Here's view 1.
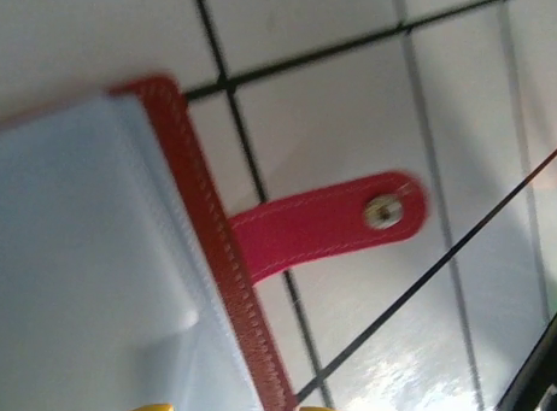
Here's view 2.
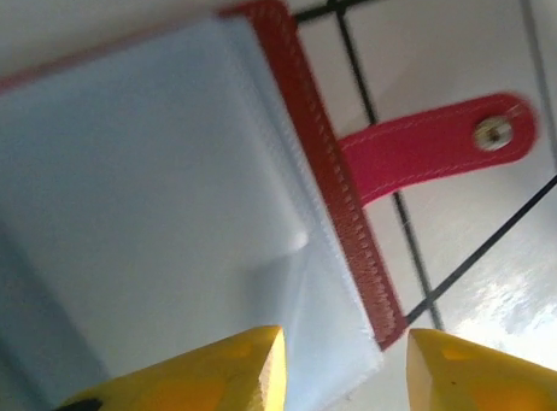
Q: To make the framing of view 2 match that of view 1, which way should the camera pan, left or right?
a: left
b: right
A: b
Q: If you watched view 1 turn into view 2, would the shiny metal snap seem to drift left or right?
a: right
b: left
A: a
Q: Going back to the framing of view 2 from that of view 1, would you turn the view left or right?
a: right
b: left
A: b
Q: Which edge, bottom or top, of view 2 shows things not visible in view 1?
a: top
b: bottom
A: b
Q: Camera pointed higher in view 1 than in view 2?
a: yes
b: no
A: a
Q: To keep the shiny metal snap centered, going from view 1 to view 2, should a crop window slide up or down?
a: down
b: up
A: b
